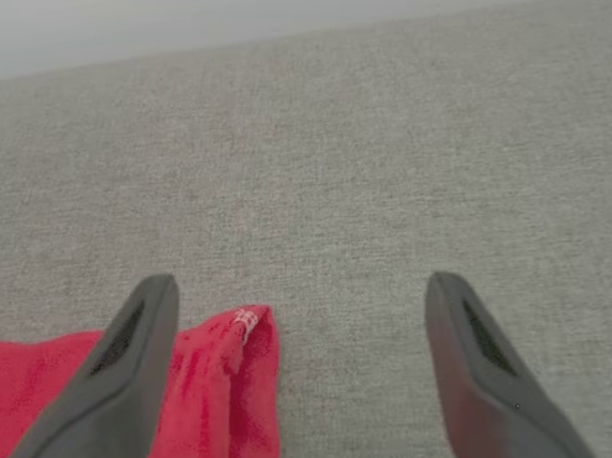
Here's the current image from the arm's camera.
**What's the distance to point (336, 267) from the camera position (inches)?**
9.0 inches.

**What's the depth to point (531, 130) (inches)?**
10.5 inches.

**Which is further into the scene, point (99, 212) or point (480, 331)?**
Point (99, 212).

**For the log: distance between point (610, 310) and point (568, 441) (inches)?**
6.0 inches.

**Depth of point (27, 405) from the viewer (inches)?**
8.0 inches.

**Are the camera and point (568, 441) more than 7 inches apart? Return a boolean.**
False

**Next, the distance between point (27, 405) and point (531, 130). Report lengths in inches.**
8.8 inches.

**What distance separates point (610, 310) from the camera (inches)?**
8.2 inches.

